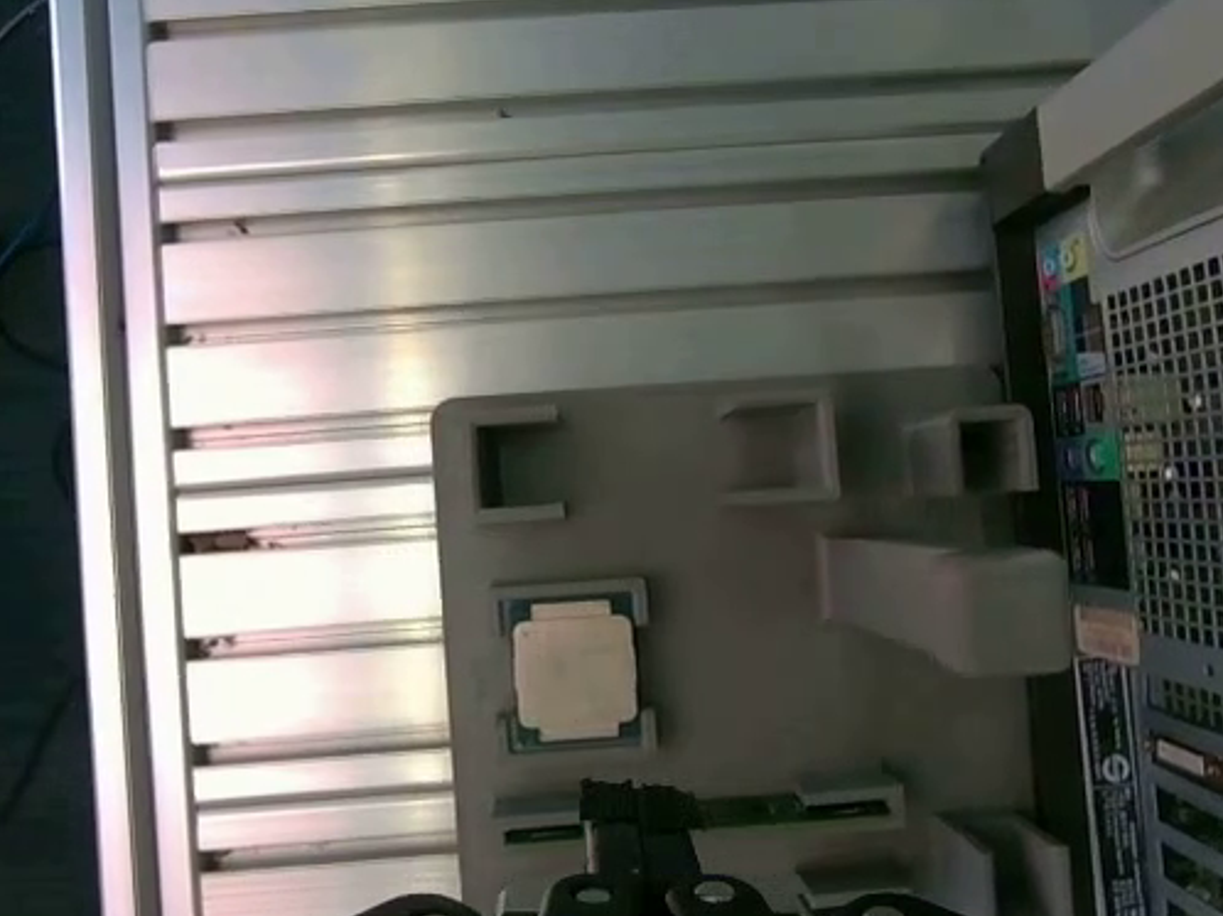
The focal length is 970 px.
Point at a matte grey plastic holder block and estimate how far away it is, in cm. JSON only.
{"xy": [986, 612], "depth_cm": 22.7}
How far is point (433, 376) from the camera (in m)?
0.370
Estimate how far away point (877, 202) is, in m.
0.377
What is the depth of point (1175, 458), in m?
0.291
